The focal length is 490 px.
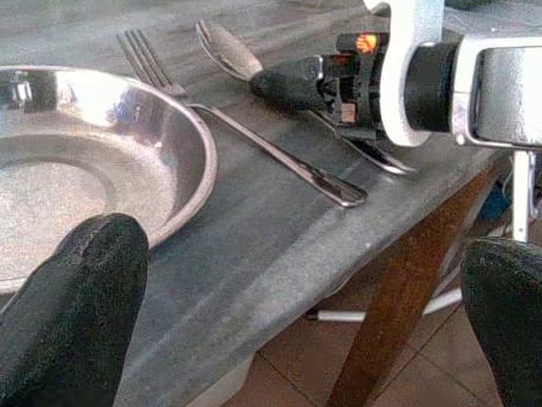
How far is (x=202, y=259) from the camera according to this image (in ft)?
0.647

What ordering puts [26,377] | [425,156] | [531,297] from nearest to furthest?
[26,377] < [531,297] < [425,156]

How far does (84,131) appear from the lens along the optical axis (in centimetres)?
24.5

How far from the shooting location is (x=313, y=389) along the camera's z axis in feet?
3.095

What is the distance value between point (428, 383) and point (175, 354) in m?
0.959

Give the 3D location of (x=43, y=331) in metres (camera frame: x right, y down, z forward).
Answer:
(-0.029, 0.017, 0.062)

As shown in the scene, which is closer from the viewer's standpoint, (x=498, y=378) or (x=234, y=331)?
(x=498, y=378)

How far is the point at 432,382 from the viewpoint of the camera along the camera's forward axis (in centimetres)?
99.5

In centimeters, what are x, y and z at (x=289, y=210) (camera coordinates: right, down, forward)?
(0.9, 0.4, 23.2)

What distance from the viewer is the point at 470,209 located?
21.02 inches

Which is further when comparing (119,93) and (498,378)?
(119,93)

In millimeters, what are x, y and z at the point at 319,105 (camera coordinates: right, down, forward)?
(28, -57, 287)

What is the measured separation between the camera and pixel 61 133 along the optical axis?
0.241m

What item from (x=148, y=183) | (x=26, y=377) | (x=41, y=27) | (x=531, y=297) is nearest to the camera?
(x=26, y=377)

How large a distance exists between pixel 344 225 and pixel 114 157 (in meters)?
0.116

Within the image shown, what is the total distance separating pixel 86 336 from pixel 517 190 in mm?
847

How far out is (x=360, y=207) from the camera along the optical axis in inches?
9.47

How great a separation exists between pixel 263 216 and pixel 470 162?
0.135m

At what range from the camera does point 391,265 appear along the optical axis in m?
0.636

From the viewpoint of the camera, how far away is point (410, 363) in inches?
40.34

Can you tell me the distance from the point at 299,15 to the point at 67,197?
0.333 meters

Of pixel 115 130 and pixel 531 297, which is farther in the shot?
pixel 115 130

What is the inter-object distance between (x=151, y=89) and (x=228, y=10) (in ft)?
0.766
